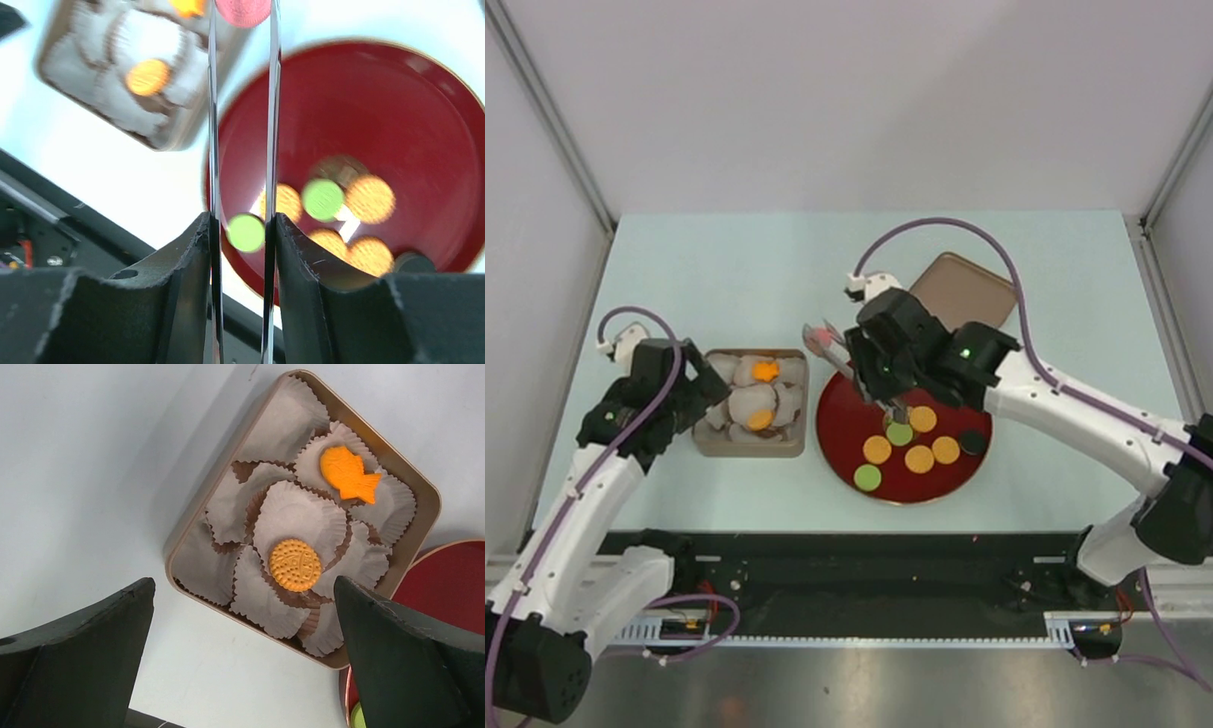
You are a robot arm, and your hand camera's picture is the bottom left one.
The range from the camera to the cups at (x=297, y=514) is 28.8 cm.
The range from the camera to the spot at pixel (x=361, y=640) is 11.4 cm.
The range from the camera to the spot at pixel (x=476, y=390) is 33.1 cm.
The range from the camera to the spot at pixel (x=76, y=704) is 8.3 cm.
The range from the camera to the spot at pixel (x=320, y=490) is 27.0 cm.
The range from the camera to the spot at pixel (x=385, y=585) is 28.0 cm.
